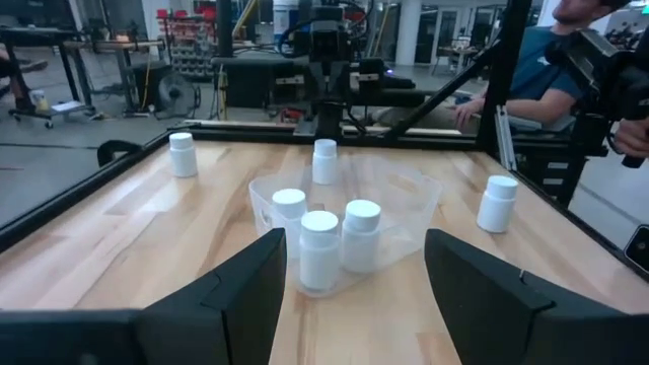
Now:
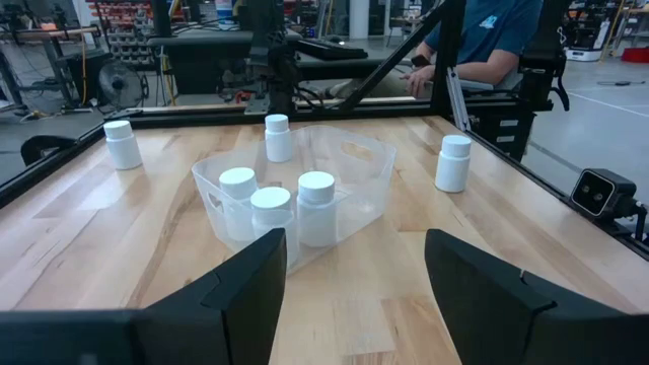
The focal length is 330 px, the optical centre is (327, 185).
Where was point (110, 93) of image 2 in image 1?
[166, 101]
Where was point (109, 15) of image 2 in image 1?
[174, 31]
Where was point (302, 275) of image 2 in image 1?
[341, 298]
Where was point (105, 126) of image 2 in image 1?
[171, 137]
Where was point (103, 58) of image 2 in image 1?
[165, 69]
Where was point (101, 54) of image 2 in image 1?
[163, 65]
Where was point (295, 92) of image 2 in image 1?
[343, 118]
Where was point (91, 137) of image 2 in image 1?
[155, 144]
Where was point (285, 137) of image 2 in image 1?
[332, 161]
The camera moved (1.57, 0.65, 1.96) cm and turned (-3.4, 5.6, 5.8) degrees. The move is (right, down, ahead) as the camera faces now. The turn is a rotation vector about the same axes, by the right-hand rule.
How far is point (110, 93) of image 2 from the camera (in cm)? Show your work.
Same point in image 1: (166, 101)
Lens distortion: small
With the camera's turn undone = (166, 101) rotated by (3.4, -5.6, -5.8) degrees = (111, 94)
Parallax in x = 111 − 110 = 1 px, too small to triangulate
Depth by eye ≈ 337.5 cm
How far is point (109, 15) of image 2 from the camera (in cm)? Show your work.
Same point in image 1: (174, 31)
Lens distortion: small
With the camera's turn undone = (174, 31) rotated by (3.4, -5.6, -5.8) degrees = (110, 17)
Parallax in y = 17 − 15 = 2 px, too small to triangulate
Depth by eye ≈ 344.0 cm
